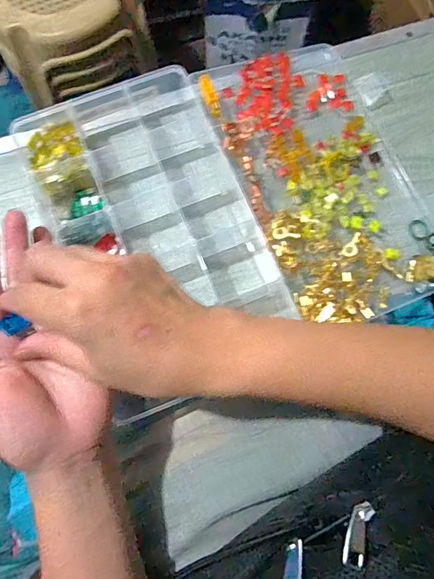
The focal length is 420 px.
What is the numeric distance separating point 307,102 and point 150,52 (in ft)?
2.18

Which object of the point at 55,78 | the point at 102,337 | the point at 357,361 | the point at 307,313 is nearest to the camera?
the point at 102,337

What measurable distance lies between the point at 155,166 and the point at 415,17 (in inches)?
34.24

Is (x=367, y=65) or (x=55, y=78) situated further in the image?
(x=55, y=78)

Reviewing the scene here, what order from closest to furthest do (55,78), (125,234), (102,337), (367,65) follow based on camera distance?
(102,337) → (125,234) → (367,65) → (55,78)

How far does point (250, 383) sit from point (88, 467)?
0.384 ft

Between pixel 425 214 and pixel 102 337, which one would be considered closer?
pixel 102 337

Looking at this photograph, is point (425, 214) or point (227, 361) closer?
point (227, 361)

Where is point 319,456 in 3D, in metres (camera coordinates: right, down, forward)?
(0.081, 0.133, 0.335)

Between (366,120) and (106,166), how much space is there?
0.26 meters

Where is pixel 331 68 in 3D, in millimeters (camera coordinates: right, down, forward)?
(117, -227, 427)

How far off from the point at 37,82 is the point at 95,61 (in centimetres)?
13.3

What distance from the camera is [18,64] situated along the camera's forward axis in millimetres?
862

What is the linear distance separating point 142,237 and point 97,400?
0.563ft

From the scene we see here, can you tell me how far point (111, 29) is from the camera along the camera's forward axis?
2.751ft

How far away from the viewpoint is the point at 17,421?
237mm

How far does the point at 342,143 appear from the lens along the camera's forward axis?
0.41 meters

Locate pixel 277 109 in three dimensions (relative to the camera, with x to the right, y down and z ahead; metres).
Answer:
(0.058, -0.174, 0.401)

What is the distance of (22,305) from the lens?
0.740 feet

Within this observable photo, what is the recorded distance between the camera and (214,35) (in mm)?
1022

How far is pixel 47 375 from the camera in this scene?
261 mm

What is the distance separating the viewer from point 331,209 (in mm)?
379

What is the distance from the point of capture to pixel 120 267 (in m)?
0.22
